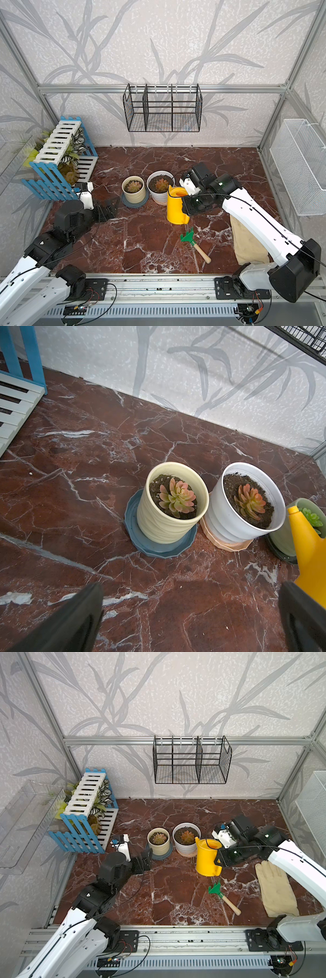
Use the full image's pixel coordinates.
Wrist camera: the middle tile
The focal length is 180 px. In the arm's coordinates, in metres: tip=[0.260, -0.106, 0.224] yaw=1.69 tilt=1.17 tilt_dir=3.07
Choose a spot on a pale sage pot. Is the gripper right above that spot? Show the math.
Pale sage pot: at (282, 540)
Going straight down, the gripper lands at: (125, 621)
Gap right in the picture ≈ 0.307 m
Gap up in the picture ≈ 0.144 m
Picture right, in the arm's axes = (cos(yaw), sin(yaw)) = (cos(1.69), sin(1.69)) = (-0.119, 0.993)
Picture up, in the arm's axes = (-sin(yaw), cos(yaw)) = (-0.993, -0.119)
Move = gap right · picture right + gap up · picture up = 0.307 · (-0.119, 0.993) + 0.144 · (-0.993, -0.119) = (-0.180, 0.288) m
New position = tip + move = (0.260, -0.106) + (-0.180, 0.288) = (0.080, 0.182) m
Length of the move = √((-0.180)² + 0.288²) = 0.340 m
Lined up (within 0.02 m)? 0.340 ≥ 0.02, so no
